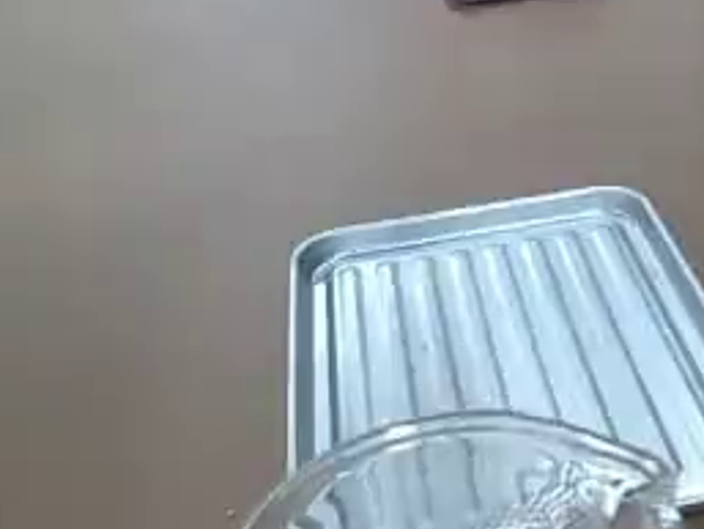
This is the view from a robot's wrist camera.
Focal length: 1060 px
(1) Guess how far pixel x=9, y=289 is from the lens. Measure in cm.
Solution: around 64.2 cm
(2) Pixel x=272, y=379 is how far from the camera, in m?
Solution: around 0.515 m
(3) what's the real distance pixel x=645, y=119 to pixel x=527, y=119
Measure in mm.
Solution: around 81 mm
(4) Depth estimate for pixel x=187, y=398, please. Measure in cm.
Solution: around 51.6 cm
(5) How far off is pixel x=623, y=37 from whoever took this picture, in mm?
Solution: around 828 mm
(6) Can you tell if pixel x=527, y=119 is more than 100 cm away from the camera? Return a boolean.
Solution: false
